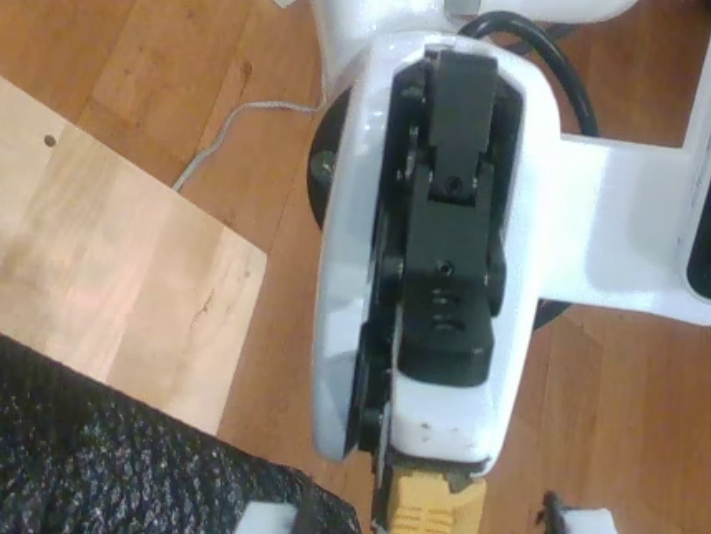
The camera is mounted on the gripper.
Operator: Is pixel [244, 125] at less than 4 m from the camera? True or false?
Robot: true
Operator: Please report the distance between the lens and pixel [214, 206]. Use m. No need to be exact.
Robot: 2.0
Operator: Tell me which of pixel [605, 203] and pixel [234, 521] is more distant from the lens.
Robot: pixel [234, 521]
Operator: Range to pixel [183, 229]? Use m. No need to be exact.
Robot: 0.7
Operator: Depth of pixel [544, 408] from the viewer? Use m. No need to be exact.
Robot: 2.5
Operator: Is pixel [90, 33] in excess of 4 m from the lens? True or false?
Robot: false
